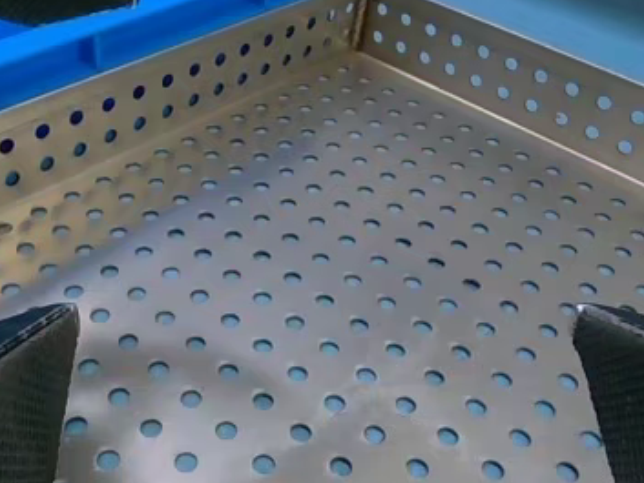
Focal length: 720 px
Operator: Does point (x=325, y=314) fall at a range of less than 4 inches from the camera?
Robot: No.
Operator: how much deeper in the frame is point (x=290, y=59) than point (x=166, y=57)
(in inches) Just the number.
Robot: 2.5
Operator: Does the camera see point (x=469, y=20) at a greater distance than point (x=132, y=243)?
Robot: Yes.
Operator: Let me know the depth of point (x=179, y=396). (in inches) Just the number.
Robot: 8.1
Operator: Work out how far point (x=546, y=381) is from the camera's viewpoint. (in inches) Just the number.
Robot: 8.8
